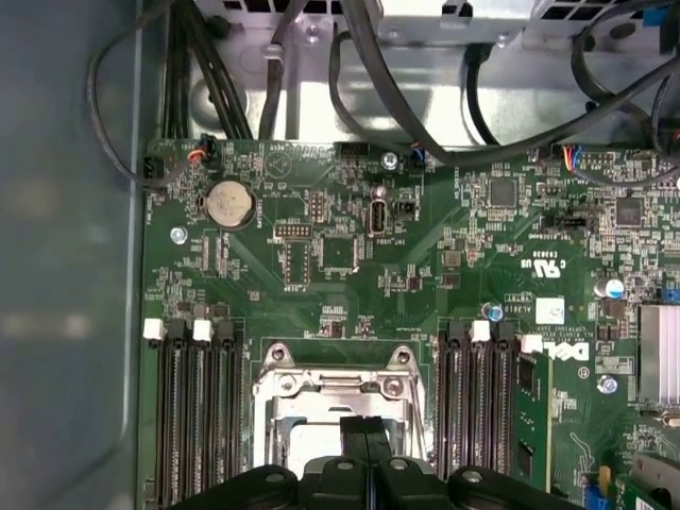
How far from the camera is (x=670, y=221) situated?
7.50 inches

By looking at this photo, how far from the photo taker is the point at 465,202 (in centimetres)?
19.1

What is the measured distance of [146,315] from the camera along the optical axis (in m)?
0.189

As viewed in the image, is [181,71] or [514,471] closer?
[514,471]

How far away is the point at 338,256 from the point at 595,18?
165 mm

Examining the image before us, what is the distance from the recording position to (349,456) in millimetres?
111

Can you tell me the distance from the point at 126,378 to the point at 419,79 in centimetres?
19.3

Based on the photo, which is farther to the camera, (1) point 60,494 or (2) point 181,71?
(2) point 181,71

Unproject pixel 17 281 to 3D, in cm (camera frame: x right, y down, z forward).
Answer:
(-9.2, 0.6, 12.0)

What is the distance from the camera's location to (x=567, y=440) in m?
0.188

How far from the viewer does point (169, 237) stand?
0.190m

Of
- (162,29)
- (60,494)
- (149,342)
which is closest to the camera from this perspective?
(60,494)

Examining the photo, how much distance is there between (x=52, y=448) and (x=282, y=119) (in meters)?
0.162

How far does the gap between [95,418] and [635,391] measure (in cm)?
23.0

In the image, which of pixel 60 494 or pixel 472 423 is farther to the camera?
pixel 472 423

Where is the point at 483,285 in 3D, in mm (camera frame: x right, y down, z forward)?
(66, 12, 190)

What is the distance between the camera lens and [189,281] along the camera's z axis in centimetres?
19.0

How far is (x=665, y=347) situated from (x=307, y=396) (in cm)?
15.4

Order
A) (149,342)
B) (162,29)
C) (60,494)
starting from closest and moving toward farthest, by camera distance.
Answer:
1. (60,494)
2. (149,342)
3. (162,29)

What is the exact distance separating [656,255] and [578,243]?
3.6cm

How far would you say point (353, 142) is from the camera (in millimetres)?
187

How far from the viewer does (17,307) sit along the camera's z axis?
0.394ft

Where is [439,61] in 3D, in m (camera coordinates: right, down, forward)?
(0.050, -0.097, 0.206)
